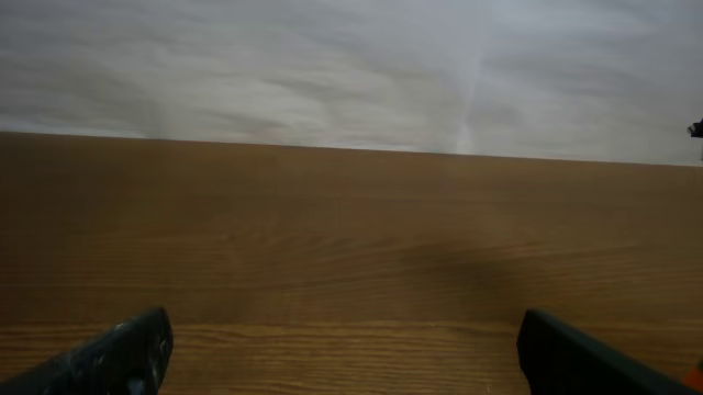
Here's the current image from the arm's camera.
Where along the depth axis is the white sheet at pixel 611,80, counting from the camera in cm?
Around 60.9 centimeters
